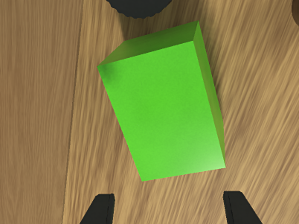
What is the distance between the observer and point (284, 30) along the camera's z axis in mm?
178

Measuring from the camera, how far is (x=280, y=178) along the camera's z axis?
0.713ft

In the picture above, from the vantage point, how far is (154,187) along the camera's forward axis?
24.0 centimetres

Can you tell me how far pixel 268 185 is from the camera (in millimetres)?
222

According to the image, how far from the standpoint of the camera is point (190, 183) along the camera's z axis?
23.2 cm

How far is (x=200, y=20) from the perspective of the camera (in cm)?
18.4

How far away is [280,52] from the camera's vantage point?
183mm

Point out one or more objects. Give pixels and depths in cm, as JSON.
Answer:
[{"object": "block", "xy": [166, 102], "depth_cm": 15.3}]

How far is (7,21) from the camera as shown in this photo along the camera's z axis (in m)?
1.20
